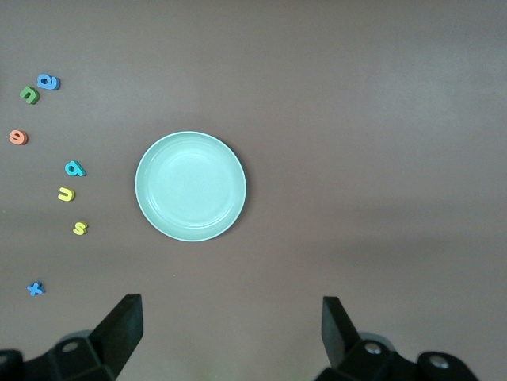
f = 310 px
Input: Vertical offset of the blue plate at pixel x=191, y=182 w.r.t. gripper axis, gripper frame. [centimeters]
Output: 2.9 cm up
Input: Quick check: fingertips to the blue plate at pixel x=191, y=182, along the approach axis, how far? [centimeters]
Output: around 40.9 cm
